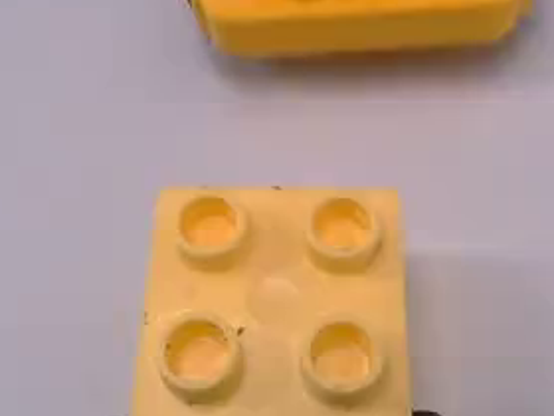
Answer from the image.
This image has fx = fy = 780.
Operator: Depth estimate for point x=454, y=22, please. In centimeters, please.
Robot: 12.1 cm
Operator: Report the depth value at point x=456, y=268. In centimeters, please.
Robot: 11.8 cm
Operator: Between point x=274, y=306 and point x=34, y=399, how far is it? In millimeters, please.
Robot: 47 mm
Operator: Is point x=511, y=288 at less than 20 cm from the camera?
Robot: Yes
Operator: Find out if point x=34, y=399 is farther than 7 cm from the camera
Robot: Yes
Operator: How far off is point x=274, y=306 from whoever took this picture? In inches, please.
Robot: 3.7 in
